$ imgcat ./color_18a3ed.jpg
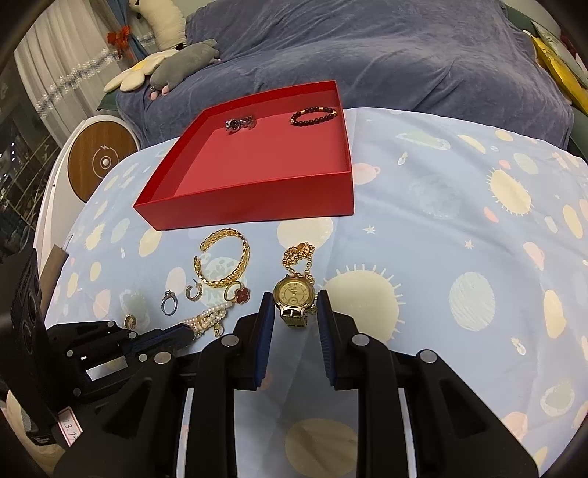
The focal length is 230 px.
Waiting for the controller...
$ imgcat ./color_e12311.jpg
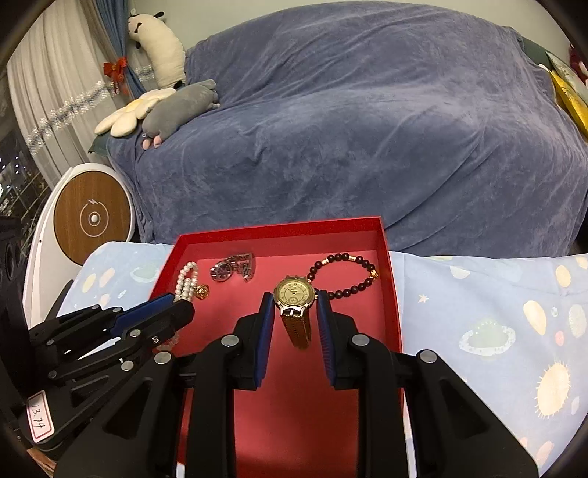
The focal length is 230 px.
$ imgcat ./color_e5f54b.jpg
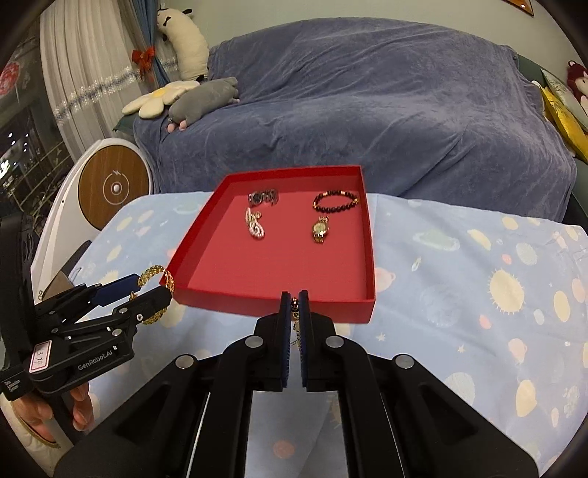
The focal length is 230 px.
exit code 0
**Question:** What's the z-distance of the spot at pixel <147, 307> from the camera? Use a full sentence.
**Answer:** The depth of the spot at pixel <147, 307> is 0.137 m.

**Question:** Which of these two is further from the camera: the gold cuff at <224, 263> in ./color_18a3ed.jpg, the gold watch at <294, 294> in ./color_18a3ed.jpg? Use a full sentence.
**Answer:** Of the gold cuff at <224, 263> in ./color_18a3ed.jpg and the gold watch at <294, 294> in ./color_18a3ed.jpg, the one farther from the camera is the gold cuff.

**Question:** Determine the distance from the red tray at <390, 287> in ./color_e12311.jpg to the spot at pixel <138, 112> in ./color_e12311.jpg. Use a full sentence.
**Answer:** Measured point to point, the red tray at <390, 287> in ./color_e12311.jpg and the spot at pixel <138, 112> in ./color_e12311.jpg are 1.270 m apart.

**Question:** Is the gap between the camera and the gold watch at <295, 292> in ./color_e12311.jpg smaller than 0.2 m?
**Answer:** Yes.

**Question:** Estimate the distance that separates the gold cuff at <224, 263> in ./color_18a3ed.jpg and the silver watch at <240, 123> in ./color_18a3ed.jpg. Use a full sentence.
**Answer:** The 3D distance between the gold cuff at <224, 263> in ./color_18a3ed.jpg and the silver watch at <240, 123> in ./color_18a3ed.jpg comes to 0.265 m.

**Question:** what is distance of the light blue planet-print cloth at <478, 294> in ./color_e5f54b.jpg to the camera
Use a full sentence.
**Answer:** Looking through the camera, the light blue planet-print cloth at <478, 294> in ./color_e5f54b.jpg is about 0.199 m away.

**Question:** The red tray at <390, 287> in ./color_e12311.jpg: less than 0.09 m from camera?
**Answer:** No.

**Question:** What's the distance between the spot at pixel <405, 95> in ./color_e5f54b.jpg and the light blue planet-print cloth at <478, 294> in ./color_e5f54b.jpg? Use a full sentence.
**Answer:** From the spot at pixel <405, 95> in ./color_e5f54b.jpg to the light blue planet-print cloth at <478, 294> in ./color_e5f54b.jpg it is 0.949 m.

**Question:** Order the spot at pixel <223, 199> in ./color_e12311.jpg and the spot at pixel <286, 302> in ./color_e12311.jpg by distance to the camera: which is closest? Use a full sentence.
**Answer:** Checking the spot at pixel <223, 199> in ./color_e12311.jpg against the spot at pixel <286, 302> in ./color_e12311.jpg, the one with less depth is the spot at pixel <286, 302> in ./color_e12311.jpg.

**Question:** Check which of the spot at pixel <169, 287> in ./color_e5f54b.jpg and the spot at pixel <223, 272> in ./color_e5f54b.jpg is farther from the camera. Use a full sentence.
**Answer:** Depth comparison of the spot at pixel <169, 287> in ./color_e5f54b.jpg and the spot at pixel <223, 272> in ./color_e5f54b.jpg: the farther is the spot at pixel <223, 272> in ./color_e5f54b.jpg.

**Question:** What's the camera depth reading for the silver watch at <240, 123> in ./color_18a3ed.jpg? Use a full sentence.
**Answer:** The distance between the lens and the silver watch at <240, 123> in ./color_18a3ed.jpg is 0.346 m.

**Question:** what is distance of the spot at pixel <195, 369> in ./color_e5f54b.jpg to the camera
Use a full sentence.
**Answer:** The spot at pixel <195, 369> in ./color_e5f54b.jpg sits 0.063 m from the camera.

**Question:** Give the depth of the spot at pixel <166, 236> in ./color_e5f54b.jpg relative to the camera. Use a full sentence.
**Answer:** The image puts the spot at pixel <166, 236> in ./color_e5f54b.jpg at a depth of 0.376 m.

